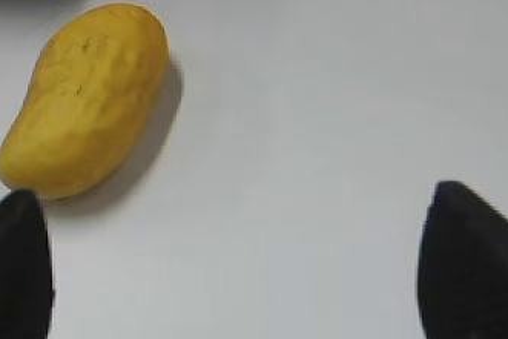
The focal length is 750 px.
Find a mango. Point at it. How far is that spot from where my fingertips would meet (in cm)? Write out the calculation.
Where the fingertips would meet: at (240, 251), depth ~ 12.1 cm
Mango: at (102, 68), depth ~ 36.4 cm
Forward = object depth - fingertip depth = 36.4 - 12.1 = 24.3 cm
Right of the fingertips ~ -6.9 cm
Down from the fingertips ~ -3.7 cm
Total distance = sqrt(forward**2 + right**2 + down**2) = sqrt(24.3**2 + (-6.9)**2 + (-3.7)**2) = 25.5 cm
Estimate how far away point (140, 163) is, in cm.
39.0
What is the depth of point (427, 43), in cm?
44.4
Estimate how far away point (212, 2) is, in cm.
46.0
